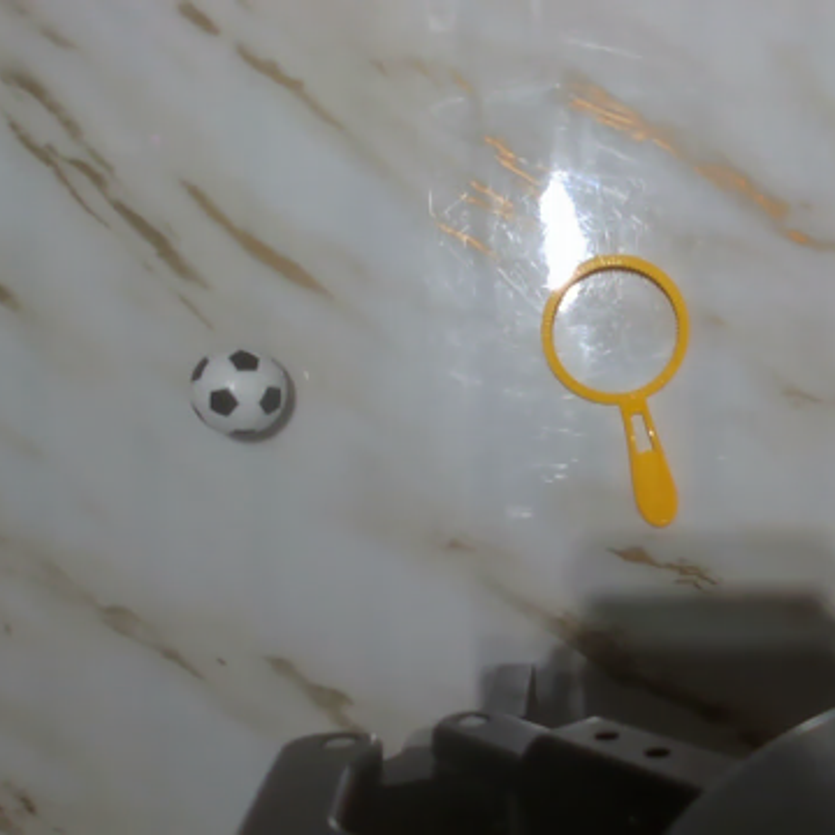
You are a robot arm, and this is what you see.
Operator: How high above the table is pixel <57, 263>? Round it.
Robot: about 0.00m
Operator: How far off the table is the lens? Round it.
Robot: about 0.43m
